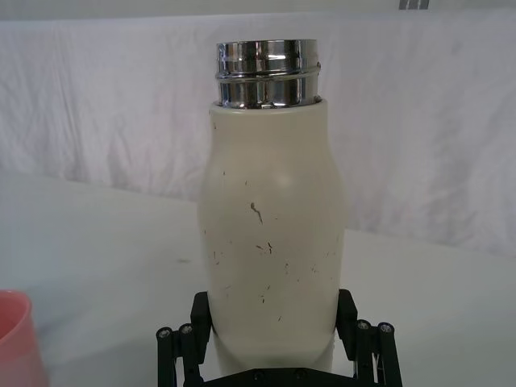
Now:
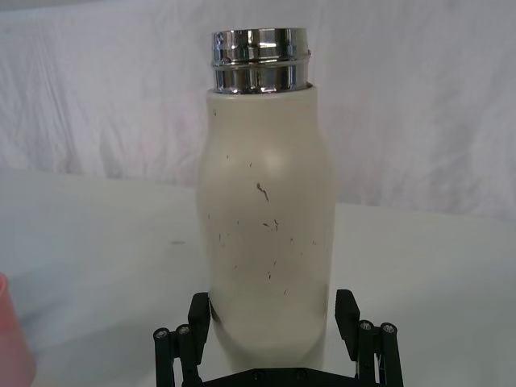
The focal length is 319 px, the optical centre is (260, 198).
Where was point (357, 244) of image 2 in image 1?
[355, 273]
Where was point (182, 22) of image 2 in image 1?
[197, 45]
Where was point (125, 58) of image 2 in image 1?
[139, 73]
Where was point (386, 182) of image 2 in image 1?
[385, 210]
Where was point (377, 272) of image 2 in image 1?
[374, 303]
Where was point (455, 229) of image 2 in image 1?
[449, 262]
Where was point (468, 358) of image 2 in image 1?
out of view
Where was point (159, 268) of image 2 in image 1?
[164, 287]
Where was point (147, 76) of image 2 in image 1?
[159, 93]
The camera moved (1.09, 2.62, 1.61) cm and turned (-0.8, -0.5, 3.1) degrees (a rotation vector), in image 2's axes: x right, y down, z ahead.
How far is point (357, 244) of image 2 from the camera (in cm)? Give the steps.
Same point in image 1: (355, 273)
Lens distortion: small
With the camera's turn undone = (355, 273) rotated by (0.8, 0.5, -3.1) degrees = (362, 263)
Parallax in y = 263 - 244 = 19 px
Pixels from centre = 263 - 198 = 65 px
Depth = (focal length * move down - pixels from centre * move ahead) / parallax = (319 * 2.62 - 65 * 1.61) / 19 = (835.78 - 104.65) / 19 = 731.13 / 19 = 38.5 cm
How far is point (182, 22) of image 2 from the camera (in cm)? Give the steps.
Same point in image 1: (197, 45)
Lens distortion: small
With the camera's turn undone = (197, 45) rotated by (0.8, 0.5, -3.1) degrees = (191, 43)
Parallax in y = 43 - 22 = 21 px
Pixels from centre = 43 - 198 = -155 px
Depth = (focal length * move down - pixels from centre * move ahead) / parallax = (319 * 2.62 - (-155) * 1.61) / 21 = (835.78 - (-249.55)) / 21 = 1085.33 / 21 = 51.7 cm
